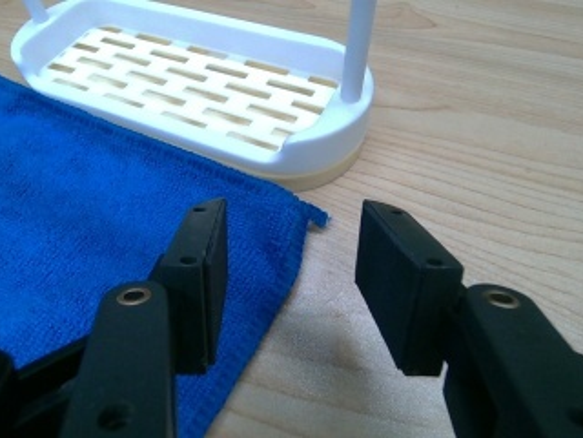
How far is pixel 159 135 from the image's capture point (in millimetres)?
154

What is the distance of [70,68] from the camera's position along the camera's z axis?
0.580 feet

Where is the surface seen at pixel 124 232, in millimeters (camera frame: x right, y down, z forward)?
(-60, 5, 139)

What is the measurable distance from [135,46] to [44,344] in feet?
0.467

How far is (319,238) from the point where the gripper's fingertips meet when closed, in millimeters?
32

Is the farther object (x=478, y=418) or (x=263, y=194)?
(x=263, y=194)

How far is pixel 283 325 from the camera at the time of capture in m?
0.126

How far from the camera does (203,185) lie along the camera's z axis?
0.489ft

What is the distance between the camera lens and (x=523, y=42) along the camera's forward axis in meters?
0.205

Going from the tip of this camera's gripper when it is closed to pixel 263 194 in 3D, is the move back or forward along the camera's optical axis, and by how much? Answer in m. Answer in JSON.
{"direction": "forward", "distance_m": 0.032}

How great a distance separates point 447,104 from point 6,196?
0.621 feet

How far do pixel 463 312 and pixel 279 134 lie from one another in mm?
101

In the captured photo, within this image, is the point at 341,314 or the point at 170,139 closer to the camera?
the point at 341,314

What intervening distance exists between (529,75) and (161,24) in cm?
17.5

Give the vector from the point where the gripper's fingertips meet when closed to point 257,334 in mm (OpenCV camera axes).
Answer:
(-11, 29, 9)

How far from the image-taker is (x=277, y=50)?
0.173 meters

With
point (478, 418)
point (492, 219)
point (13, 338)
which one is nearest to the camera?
point (478, 418)

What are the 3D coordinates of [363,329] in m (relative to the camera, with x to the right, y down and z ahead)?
(0.022, 0.034, 0.125)

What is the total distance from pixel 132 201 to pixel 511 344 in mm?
129

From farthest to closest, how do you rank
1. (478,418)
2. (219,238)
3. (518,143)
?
(518,143), (219,238), (478,418)

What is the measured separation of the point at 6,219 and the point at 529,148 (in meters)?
0.207

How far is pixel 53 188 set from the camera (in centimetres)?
14.9

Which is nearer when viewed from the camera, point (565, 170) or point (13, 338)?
point (13, 338)

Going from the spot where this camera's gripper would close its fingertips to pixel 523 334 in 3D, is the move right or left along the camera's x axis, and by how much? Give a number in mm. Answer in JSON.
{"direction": "right", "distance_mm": 35}

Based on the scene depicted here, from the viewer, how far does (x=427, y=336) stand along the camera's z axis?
77mm

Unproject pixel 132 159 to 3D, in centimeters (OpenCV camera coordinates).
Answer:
(-6.4, -2.4, 15.5)

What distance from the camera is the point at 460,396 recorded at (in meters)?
0.069
